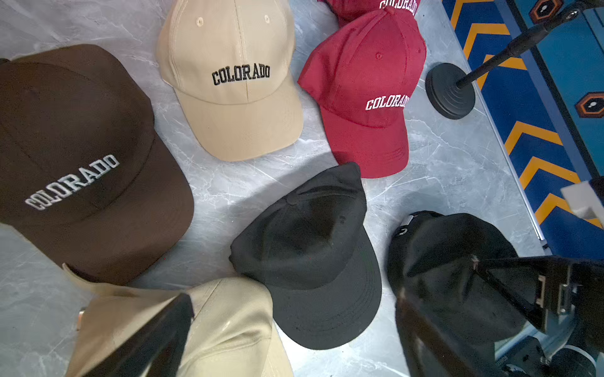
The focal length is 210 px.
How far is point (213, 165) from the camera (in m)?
0.30
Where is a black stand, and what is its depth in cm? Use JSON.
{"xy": [450, 89], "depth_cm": 42.4}
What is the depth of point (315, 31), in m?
0.39
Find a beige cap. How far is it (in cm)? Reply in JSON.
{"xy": [225, 43], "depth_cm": 24.7}
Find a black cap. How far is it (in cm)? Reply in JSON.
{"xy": [305, 249], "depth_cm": 22.7}
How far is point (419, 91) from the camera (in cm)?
43.0
